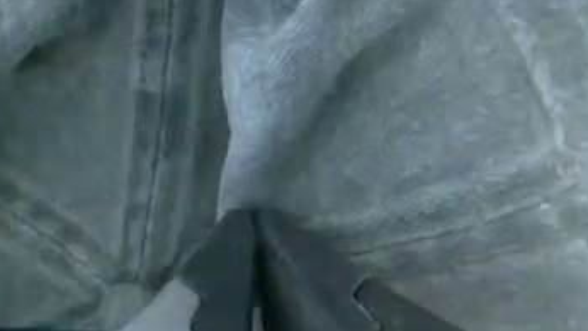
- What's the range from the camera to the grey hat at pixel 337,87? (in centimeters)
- 11 cm or so.
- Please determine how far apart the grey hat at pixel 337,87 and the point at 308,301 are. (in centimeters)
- 5 cm or so.
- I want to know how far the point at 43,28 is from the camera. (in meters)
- Somewhere near 0.11 m.
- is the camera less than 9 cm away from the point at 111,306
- no
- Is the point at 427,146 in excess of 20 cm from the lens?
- no
